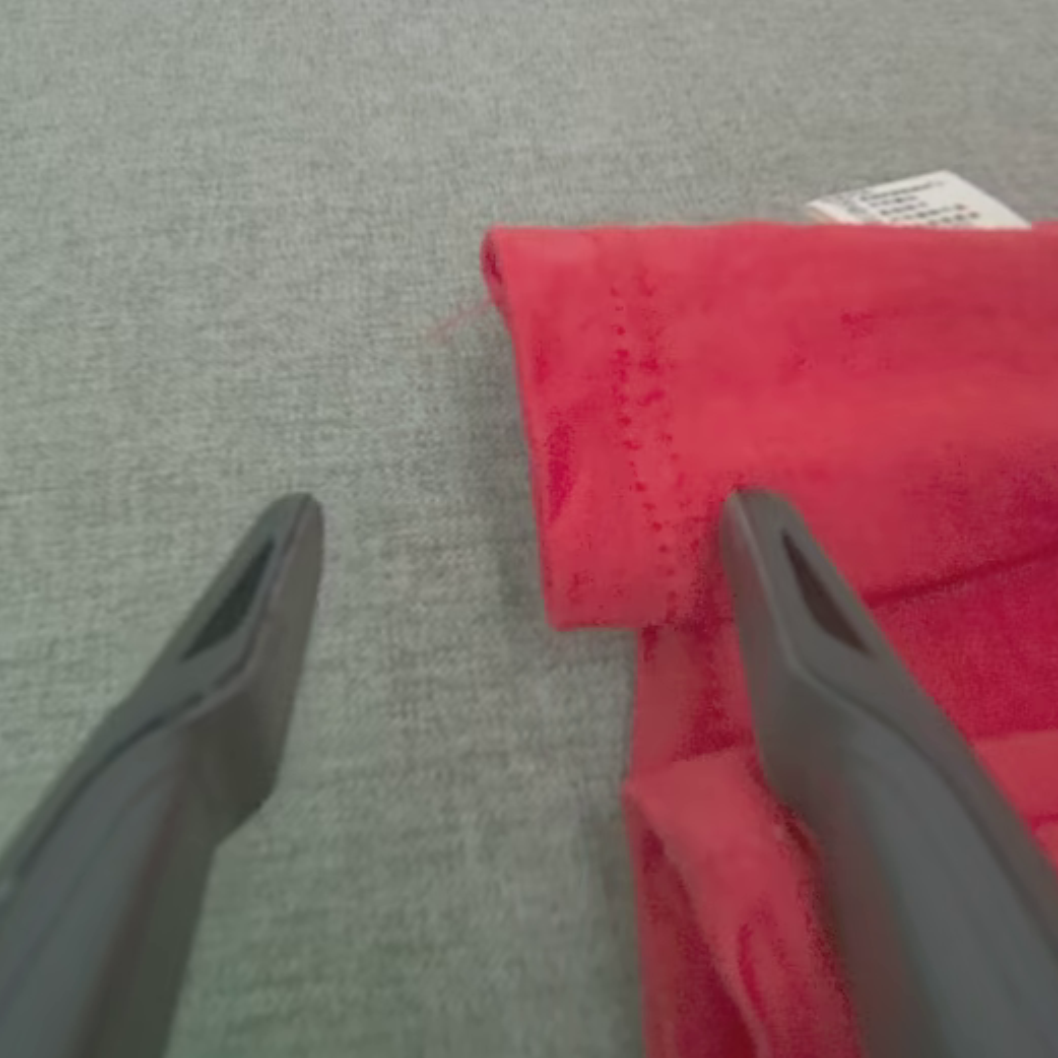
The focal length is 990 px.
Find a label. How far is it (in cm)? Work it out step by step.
Pixel: (912, 195)
Edge pixels: (813, 200), (996, 200)
Apparent size = 996 − 813 = 183 px
Physical size ≈ 3.3 cm
Depth = focal length × physical size / apparent size = 990 × 3.3 / 183 = 17.9 cm
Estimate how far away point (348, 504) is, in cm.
12.9
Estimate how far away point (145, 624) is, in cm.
11.9
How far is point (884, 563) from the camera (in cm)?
11.1
